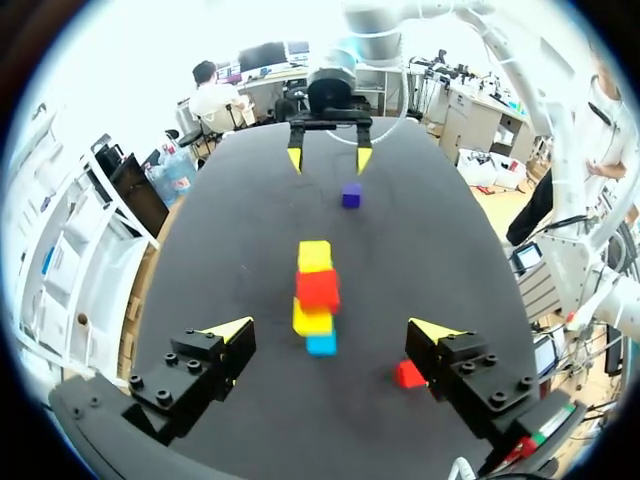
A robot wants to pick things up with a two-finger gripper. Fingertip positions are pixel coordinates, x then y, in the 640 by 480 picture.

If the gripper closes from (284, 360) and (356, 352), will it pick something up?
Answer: No

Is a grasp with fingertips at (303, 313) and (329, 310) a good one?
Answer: No

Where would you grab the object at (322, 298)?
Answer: [[283, 308], [350, 307]]

